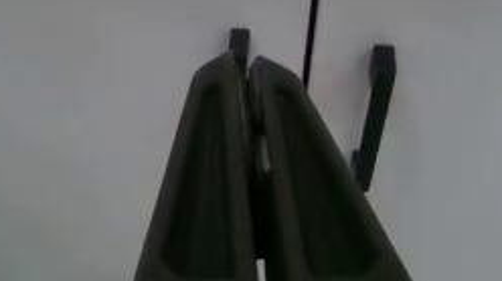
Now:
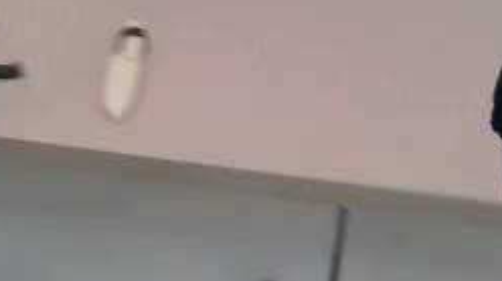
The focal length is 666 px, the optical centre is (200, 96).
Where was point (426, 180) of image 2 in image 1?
out of view
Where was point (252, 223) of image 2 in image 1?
out of view
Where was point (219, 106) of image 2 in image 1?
out of view
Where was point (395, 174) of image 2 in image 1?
out of view
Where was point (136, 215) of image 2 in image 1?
out of view
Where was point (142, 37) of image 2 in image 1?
out of view
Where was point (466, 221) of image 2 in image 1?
out of view
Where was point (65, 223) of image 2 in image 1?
out of view
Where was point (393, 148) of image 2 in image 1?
out of view
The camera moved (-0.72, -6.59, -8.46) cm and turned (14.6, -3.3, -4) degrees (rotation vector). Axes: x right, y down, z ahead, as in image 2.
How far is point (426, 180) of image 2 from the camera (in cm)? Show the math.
Match in image 1: out of view, so can't triangulate
Estimated depth ≈ 40.8 cm
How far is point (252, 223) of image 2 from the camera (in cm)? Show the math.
Match in image 1: out of view, so can't triangulate
Estimated depth ≈ 40.5 cm
